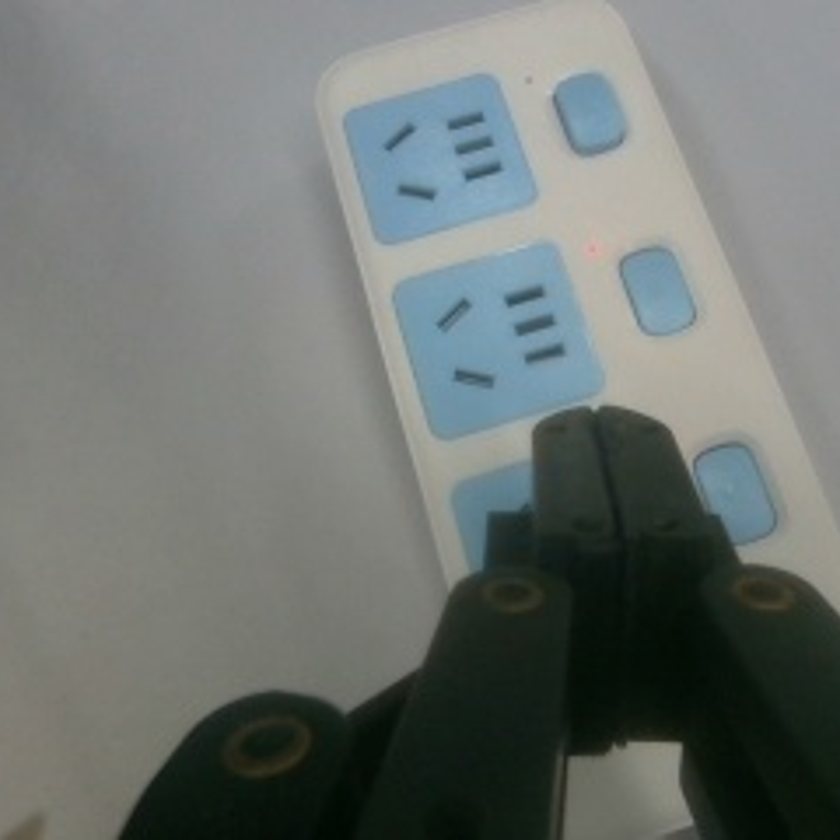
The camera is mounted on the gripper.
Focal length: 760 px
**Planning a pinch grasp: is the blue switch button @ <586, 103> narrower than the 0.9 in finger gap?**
Yes.

